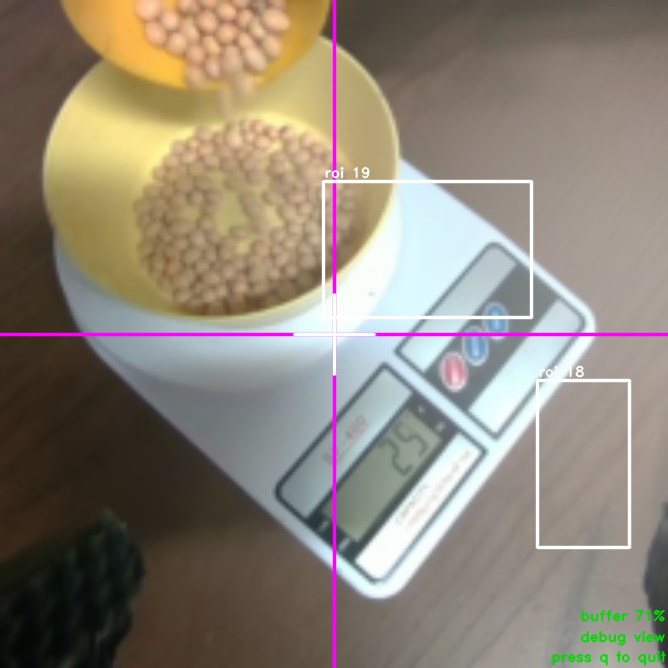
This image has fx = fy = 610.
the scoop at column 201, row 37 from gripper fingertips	14.5cm.
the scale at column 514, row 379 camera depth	25.4cm.
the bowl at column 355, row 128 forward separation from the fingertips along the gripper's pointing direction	17.3cm.
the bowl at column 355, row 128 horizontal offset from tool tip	1.7cm to the left.
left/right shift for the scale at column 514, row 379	4.9cm to the right.
